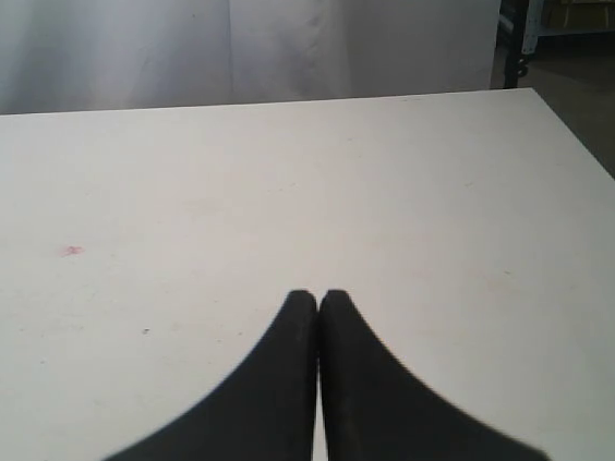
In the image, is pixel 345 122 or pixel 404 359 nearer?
pixel 404 359

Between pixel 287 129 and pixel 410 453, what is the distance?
22.44 inches

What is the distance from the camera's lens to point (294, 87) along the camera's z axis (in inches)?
30.39

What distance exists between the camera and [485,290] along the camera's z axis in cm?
38.8

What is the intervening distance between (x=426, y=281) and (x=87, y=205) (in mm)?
316

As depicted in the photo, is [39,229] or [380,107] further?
[380,107]

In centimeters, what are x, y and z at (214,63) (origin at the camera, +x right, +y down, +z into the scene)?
(-13.2, -23.7, 75.6)

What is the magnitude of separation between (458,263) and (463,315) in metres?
0.055

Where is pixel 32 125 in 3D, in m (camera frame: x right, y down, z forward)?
(-0.331, -0.126, 0.648)

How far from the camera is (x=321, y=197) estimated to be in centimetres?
49.4

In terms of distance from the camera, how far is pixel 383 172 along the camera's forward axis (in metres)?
0.523

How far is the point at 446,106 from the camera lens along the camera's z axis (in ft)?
2.084

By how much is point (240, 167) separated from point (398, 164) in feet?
0.524

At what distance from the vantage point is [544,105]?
24.55 inches

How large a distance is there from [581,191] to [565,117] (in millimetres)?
1858

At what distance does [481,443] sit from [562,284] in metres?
0.367

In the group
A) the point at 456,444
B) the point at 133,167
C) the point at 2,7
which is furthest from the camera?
the point at 2,7

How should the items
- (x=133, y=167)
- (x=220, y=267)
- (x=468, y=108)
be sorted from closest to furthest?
(x=220, y=267)
(x=133, y=167)
(x=468, y=108)

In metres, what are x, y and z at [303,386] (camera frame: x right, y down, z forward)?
(-0.001, 0.022, 0.079)

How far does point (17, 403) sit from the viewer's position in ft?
1.086

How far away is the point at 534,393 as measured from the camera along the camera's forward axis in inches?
12.54

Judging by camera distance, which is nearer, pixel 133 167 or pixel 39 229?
pixel 39 229

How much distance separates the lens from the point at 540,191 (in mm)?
484
